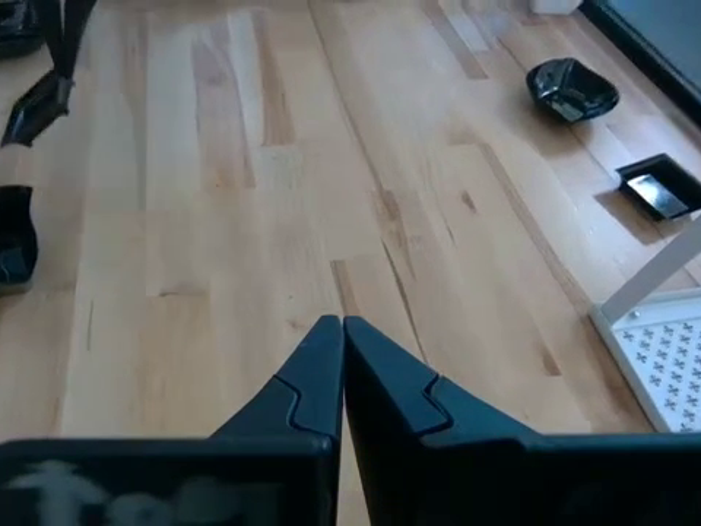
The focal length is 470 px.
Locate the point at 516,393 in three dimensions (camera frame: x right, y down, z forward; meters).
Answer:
(0.103, 0.082, 0.309)

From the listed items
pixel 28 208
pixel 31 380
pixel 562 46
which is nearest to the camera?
pixel 31 380

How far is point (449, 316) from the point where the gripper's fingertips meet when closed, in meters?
0.236

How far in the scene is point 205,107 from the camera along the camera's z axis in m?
0.432

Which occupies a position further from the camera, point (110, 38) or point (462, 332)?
point (110, 38)

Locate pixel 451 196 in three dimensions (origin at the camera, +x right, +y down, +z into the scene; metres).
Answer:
(0.083, -0.055, 0.403)

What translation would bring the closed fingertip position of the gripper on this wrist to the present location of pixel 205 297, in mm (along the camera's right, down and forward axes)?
(-99, 5, 207)

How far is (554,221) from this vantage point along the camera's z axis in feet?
1.320

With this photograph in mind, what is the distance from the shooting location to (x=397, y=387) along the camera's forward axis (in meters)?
0.073

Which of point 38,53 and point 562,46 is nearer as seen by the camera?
point 38,53

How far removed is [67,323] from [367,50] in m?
0.407

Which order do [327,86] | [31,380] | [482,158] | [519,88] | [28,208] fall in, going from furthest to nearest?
[519,88], [327,86], [482,158], [28,208], [31,380]

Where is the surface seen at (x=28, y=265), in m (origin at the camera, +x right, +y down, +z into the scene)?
(-0.212, 0.001, 0.294)

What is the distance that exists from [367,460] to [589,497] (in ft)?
0.173

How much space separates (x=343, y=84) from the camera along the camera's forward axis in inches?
18.87

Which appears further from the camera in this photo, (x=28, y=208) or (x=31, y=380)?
(x=28, y=208)

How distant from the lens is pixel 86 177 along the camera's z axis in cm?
36.5

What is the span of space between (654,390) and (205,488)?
1.176ft

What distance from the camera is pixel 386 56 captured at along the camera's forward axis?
1.696 ft

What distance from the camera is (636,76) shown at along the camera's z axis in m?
0.549

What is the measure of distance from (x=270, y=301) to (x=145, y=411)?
0.104 metres

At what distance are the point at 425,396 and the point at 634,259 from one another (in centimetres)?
38.1

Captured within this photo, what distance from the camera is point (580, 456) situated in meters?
0.036

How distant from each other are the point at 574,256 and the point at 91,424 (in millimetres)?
356

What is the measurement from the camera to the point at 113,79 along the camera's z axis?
0.441m

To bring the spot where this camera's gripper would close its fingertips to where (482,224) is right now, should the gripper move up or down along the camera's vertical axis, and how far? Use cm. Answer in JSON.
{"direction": "up", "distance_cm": 4.9}

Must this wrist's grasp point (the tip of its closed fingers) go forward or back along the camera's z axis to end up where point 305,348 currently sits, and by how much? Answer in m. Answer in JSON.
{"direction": "back", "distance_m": 0.024}
